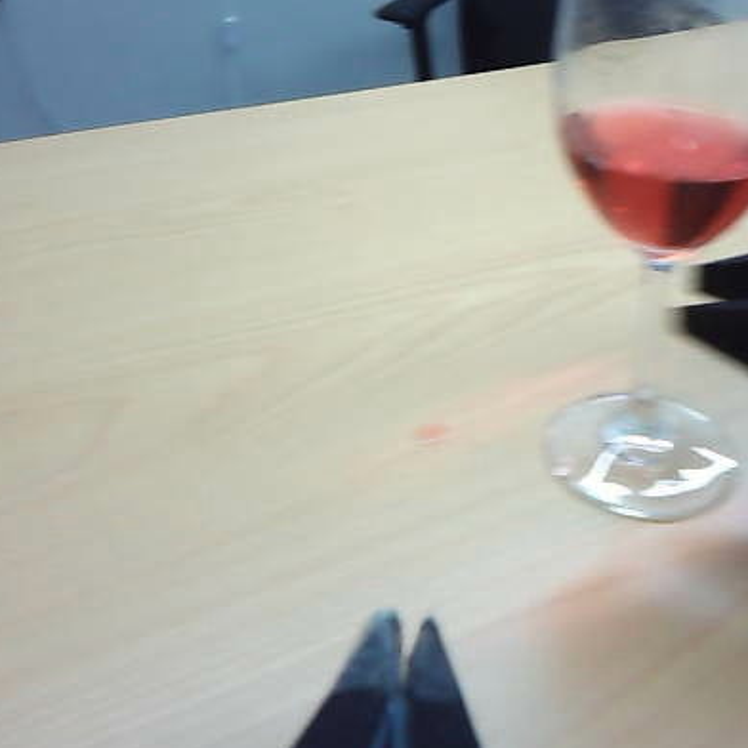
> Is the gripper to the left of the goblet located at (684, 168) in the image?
Yes
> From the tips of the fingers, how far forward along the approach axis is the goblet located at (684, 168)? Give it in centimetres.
17.6 centimetres
